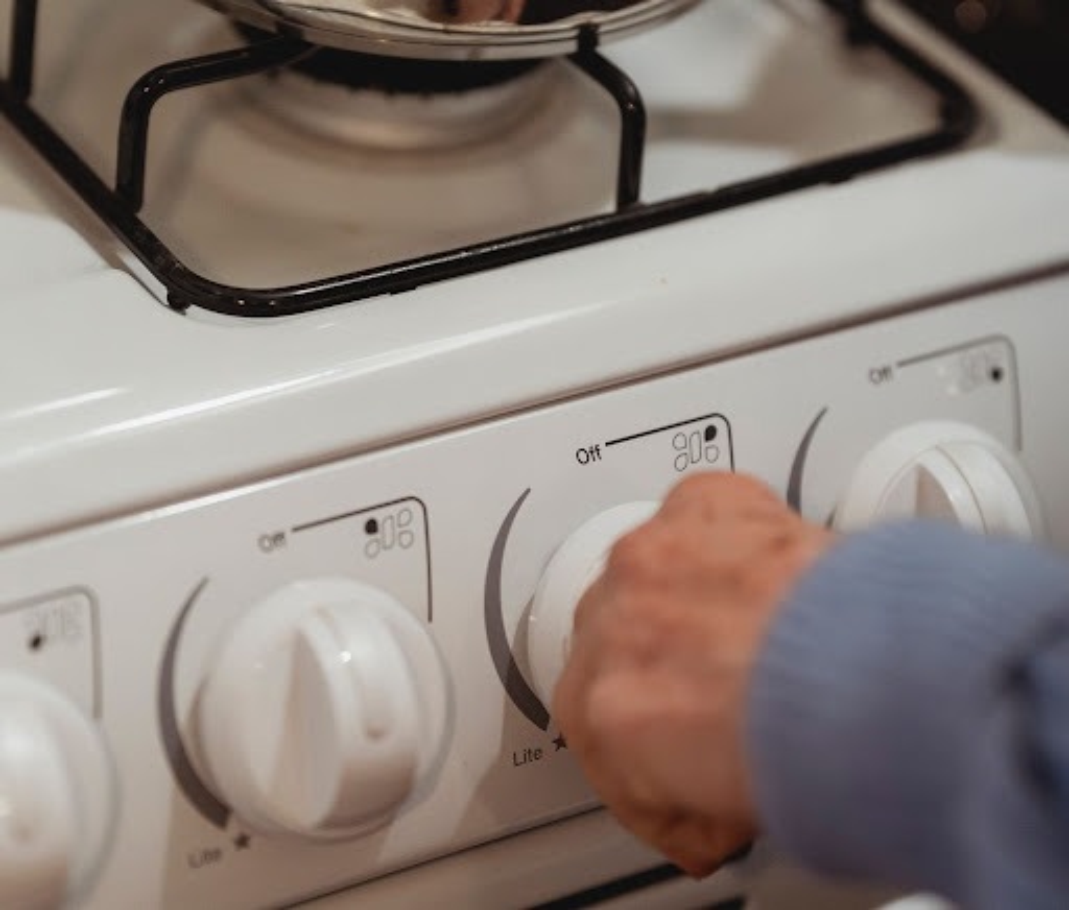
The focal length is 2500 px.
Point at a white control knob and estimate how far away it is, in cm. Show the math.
Pixel: (322, 710)
Endpoints: (253, 827), (391, 597)
Apparent span = √((391 - 253)² + (827 - 597)²) = 268 px
Actual span ≈ 5.5 cm
Distance = focal length · actual span / apparent span = 2500 · 5.5 / 268 = 51.3 cm
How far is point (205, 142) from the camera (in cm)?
61.9
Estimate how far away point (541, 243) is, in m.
0.564
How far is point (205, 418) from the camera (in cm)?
51.8
